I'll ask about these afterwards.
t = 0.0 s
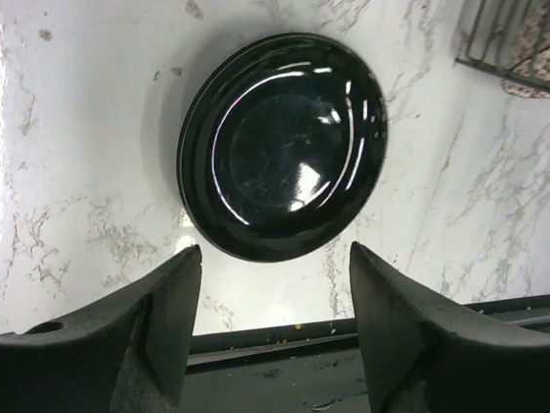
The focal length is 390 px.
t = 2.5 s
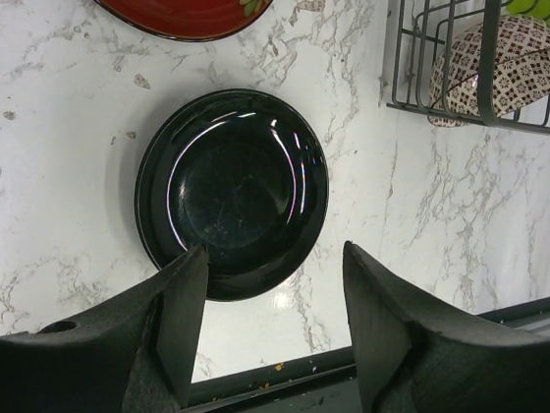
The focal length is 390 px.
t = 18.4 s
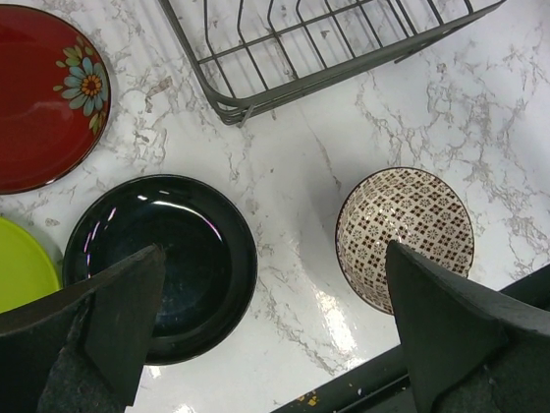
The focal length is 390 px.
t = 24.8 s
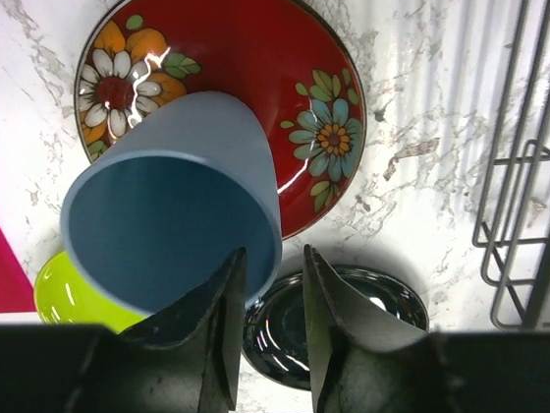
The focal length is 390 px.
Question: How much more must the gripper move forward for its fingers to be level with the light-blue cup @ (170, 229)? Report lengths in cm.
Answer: 3.2

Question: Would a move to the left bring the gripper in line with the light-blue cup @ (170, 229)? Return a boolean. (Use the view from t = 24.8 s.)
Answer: True

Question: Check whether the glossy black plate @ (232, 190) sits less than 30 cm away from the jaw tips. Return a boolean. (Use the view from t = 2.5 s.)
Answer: True

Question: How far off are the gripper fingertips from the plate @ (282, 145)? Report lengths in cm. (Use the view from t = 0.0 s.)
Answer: 11.7

